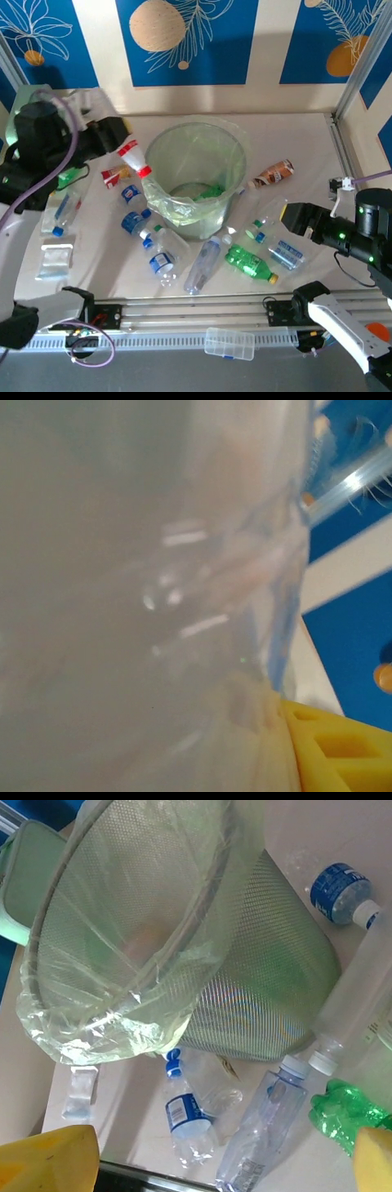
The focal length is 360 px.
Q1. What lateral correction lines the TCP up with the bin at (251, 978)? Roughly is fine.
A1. right: 2 centimetres

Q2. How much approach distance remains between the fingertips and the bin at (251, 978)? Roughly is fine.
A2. 23 centimetres

